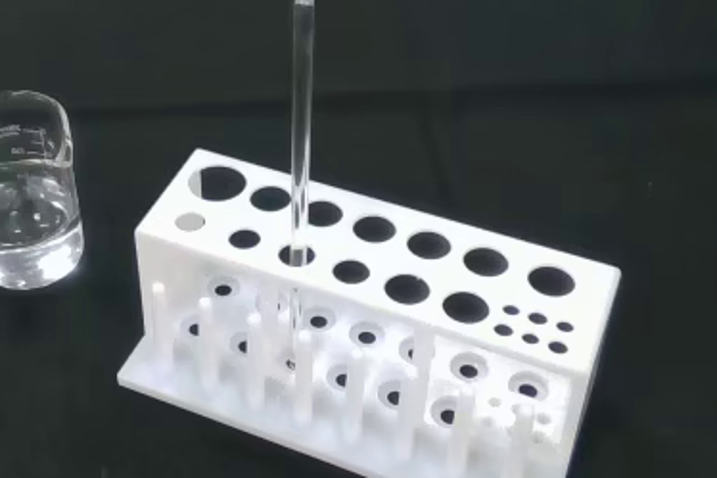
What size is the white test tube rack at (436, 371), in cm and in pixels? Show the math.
Actual size ≈ 22.7 cm
Edge pixels: (141, 280), (583, 406)
Apparent size = sqrt((583 - 141)^2 + (406 - 280)^2) = 460 px
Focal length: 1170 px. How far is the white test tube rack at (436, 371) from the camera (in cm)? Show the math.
Depth = focal length * actual size / apparent size = 1170 * 22.7 / 460 = 57.7 cm
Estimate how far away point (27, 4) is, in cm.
91.6
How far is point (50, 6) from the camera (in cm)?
91.3
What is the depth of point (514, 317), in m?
0.540
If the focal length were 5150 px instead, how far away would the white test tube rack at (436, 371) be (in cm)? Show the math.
Depth = focal length * actual size / apparent size = 5150 * 22.7 / 460 = 254.1 cm
